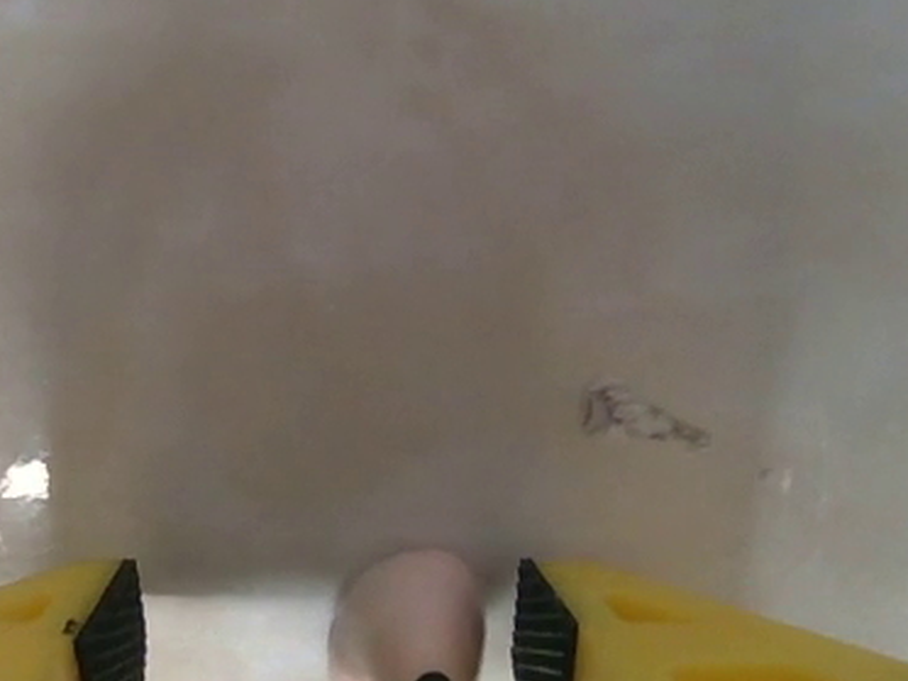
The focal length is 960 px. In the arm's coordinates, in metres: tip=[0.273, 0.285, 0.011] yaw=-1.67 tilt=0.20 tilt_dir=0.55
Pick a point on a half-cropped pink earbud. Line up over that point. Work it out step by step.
Half-cropped pink earbud: at (408, 626)
Going straight down, the gripper lands at: (334, 593)
Gap right in the image: about 0.008 m
Gap up in the image: about 0.001 m
Image right, in the arm's axes = (cos(yaw), sin(yaw)) = (cos(-1.67), sin(-1.67)) = (-0.099, -0.995)
Image up, in the arm's axes = (-sin(yaw), cos(yaw)) = (0.995, -0.099)
Move = gap right * image right + gap up * image up = 0.008 * (-0.099, -0.995) + 0.001 * (0.995, -0.099) = (0.000, -0.008) m
Target = tip + move = (0.273, 0.285) + (0.000, -0.008) = (0.273, 0.277) m
Distance to move = sqrt(0.000^2 + (-0.008)^2) = 0.008 m
Lined up before moving (within 0.02 m)? 0.008 < 0.02, so yes
